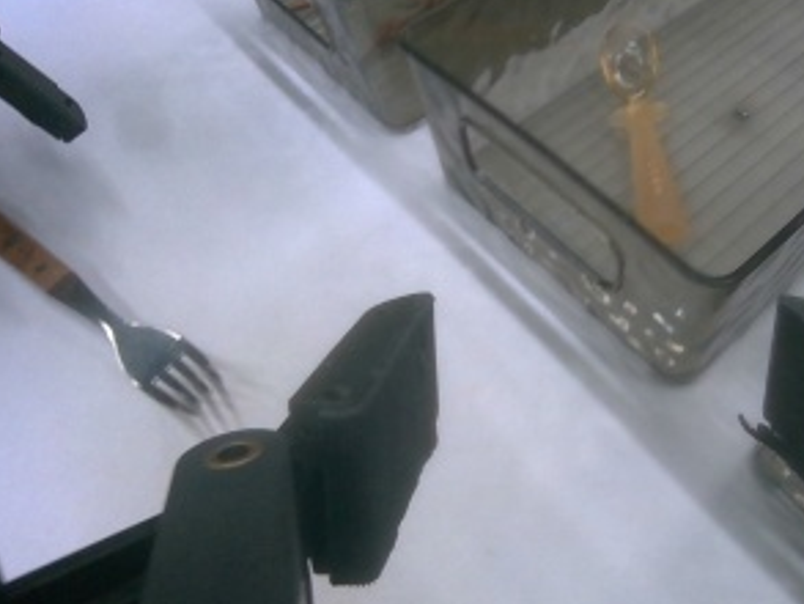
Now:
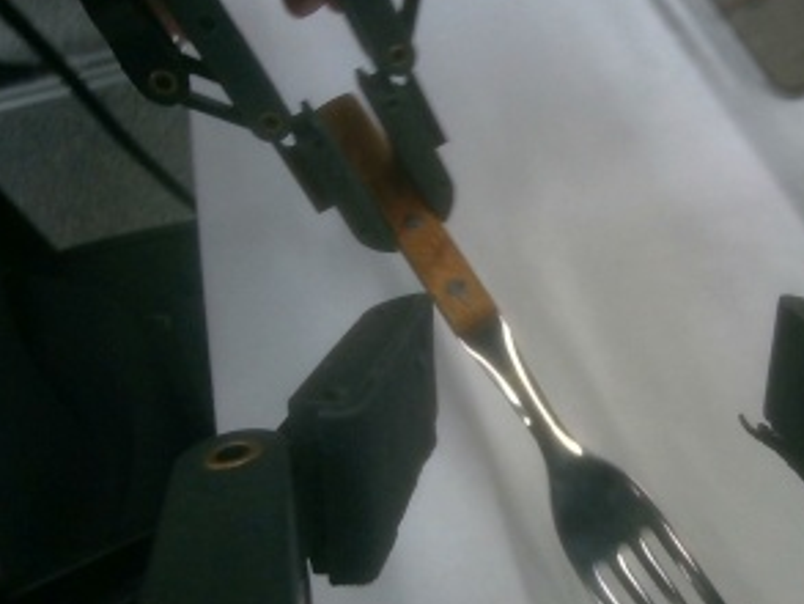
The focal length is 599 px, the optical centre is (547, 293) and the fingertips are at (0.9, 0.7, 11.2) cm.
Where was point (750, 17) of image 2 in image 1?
[354, 83]
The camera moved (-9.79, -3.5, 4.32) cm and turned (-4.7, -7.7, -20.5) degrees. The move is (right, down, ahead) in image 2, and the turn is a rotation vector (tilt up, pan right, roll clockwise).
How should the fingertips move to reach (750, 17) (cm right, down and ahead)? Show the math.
In image 1: (354, 83)
Lens distortion: small
Without the rotation = (354, 83) rotated by (4.7, 7.7, 20.5) degrees = (527, -8)
Disparity in x = 527 - 750 = -223 px
Pixels from centre = 527 - 547 = -20 px
Depth = (focal length · move right - pixels from centre · move ahead) / disparity = (599 · (-9.79) - (-20) · 4.32) / (-223) = (-5864.21 - (-86.4)) / (-223) = -5777.81 / (-223) = 25.9 cm
Right of the camera = (x - centre x) · depth / focal length = (750 - 547) · 25.9 / 599 = 8.8 cm
Down from the camera = (y - centre y) · depth / focal length = (17 - 293) · 25.9 / 599 = -11.9 cm
From the fingertips = (right, down, depth) - fingertips = (8.8, -11.9, 25.9) - (0.9, 0.7, 11.2) = (7.9, -12.6, 14.7) cm
Is that point where the fingertips would close? no
